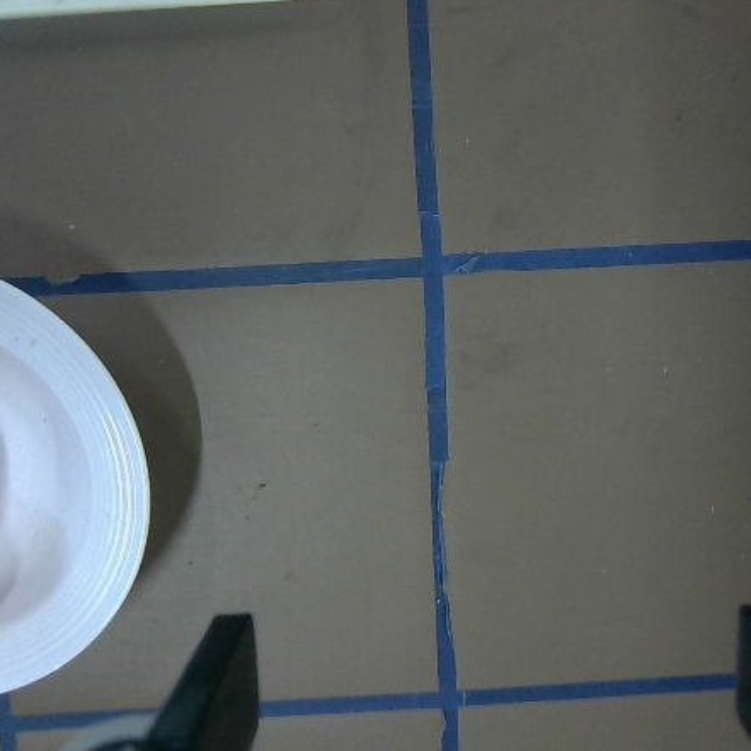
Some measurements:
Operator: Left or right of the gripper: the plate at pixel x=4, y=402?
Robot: Left
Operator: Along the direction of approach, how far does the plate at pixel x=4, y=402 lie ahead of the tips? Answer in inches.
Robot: 9.3 inches
